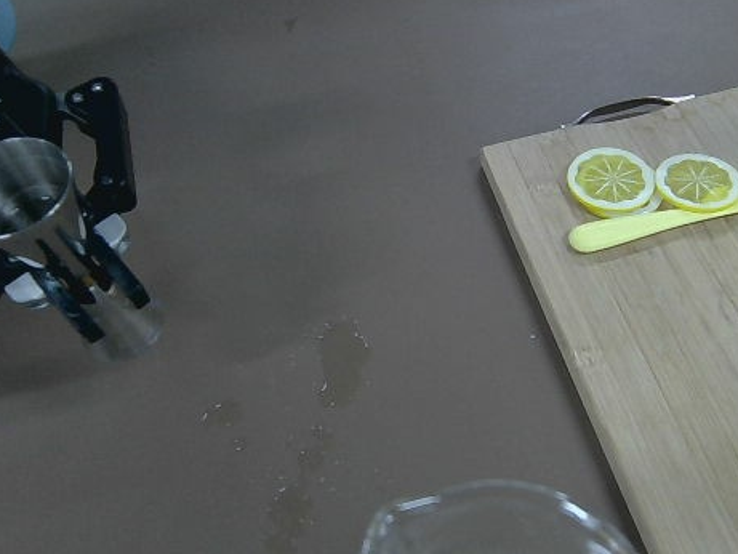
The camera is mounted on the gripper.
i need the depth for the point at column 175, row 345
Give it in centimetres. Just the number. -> 49.3
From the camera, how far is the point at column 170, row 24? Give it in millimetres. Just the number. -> 692
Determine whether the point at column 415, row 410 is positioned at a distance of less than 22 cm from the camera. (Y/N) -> N
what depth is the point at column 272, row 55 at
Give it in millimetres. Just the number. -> 652
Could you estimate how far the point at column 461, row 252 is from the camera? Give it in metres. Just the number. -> 0.509
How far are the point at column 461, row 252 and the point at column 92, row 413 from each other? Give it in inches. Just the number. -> 10.1
